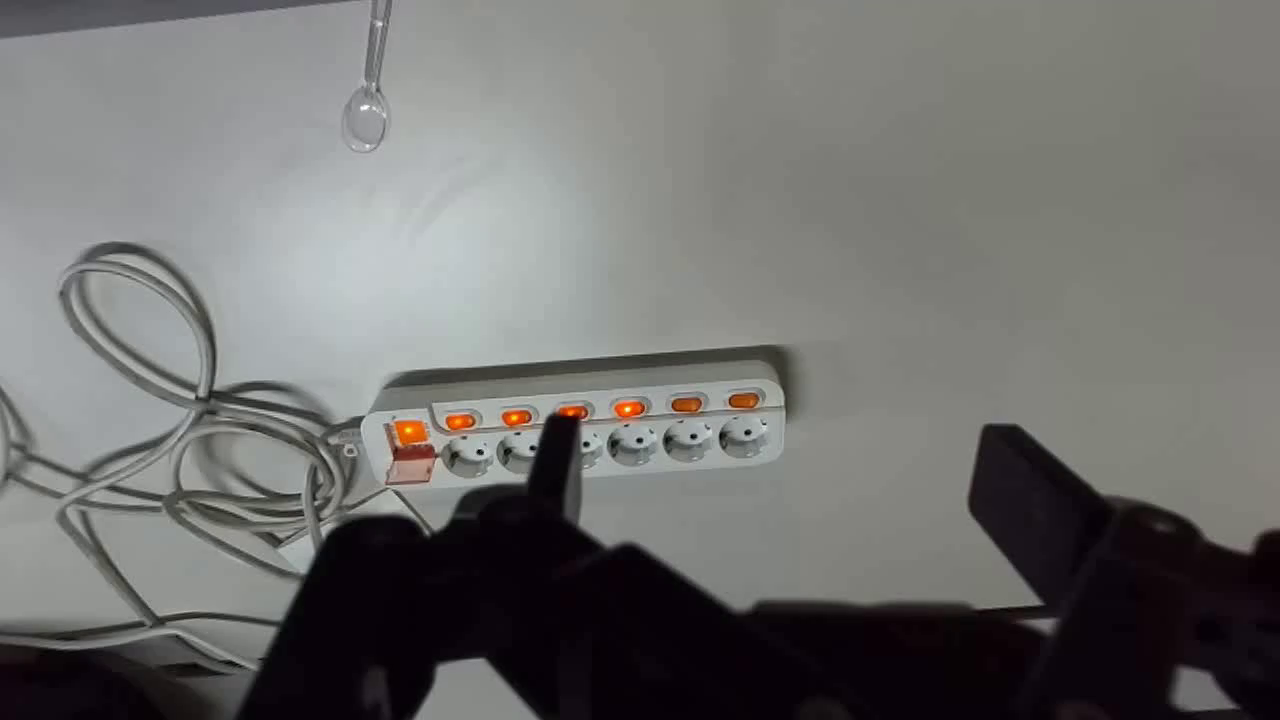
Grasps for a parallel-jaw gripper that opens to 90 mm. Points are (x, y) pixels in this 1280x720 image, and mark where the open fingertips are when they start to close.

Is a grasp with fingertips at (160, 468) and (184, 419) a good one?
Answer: No

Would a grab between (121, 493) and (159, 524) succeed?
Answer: No

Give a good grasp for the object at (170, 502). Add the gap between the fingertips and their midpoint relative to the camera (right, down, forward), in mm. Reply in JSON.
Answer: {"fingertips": [[170, 485], [228, 563]], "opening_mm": 80, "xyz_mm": [-334, 122, 551]}

